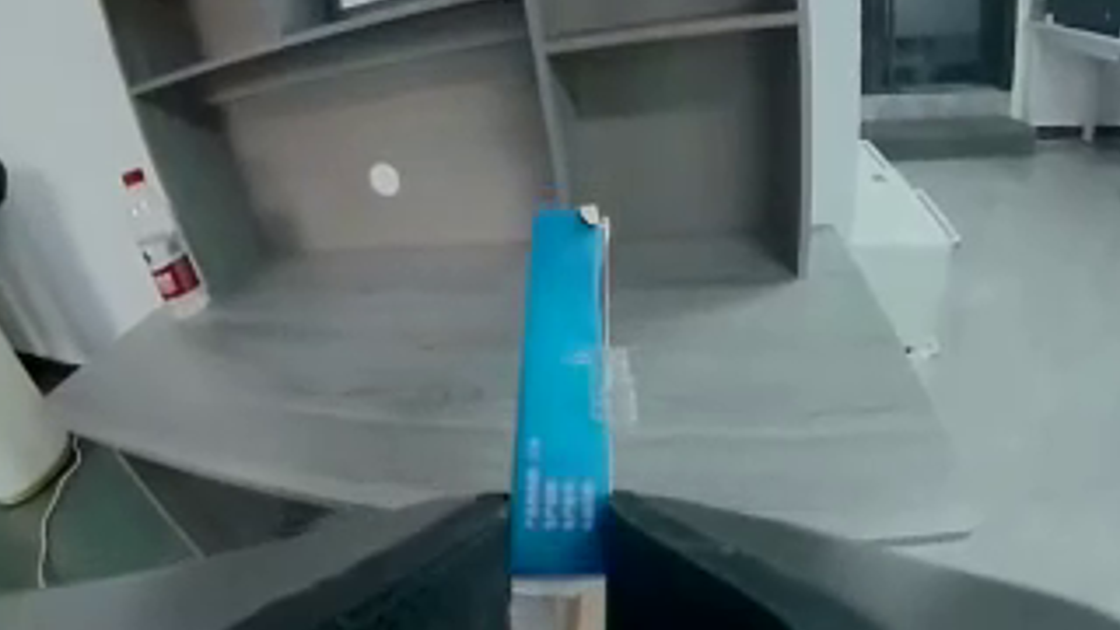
The box near 565,376 has a width of two centimetres.
The box near 565,376 lies at roughly twelve centimetres from the camera.
From the lens, the grey desk near 488,351 is about fifty-two centimetres away.
The object referred to as the box near 565,376 is roughly nine centimetres long.
